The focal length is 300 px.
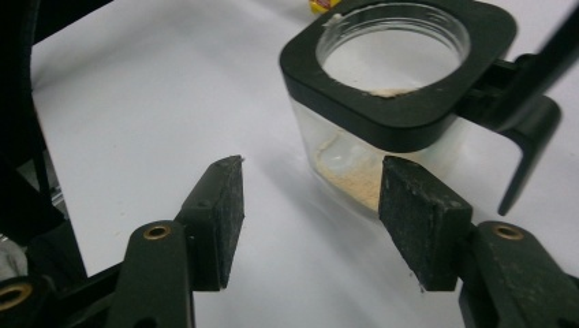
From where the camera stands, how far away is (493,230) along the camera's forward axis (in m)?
0.066

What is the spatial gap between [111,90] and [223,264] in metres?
0.287

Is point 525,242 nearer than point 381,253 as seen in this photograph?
Yes

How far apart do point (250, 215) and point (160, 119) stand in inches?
5.10

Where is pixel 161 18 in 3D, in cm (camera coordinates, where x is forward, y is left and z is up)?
(34.6, 14.9, 17.1)

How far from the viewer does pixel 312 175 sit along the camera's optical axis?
18.8 centimetres

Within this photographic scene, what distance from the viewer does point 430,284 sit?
0.242 feet

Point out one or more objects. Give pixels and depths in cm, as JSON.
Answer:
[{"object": "jar", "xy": [383, 103], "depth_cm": 9.8}]

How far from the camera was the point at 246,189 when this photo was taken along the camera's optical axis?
0.193m

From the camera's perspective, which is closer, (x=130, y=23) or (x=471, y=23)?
(x=471, y=23)

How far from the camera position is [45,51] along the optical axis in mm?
367

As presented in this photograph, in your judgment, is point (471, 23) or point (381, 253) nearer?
point (471, 23)

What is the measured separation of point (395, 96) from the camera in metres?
0.098

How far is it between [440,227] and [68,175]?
276 millimetres

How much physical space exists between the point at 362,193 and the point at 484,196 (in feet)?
0.206

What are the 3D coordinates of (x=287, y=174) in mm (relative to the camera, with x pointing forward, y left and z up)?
(192, 1, -7)

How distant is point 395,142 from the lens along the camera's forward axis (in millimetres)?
98

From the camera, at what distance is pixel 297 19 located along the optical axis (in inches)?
11.18
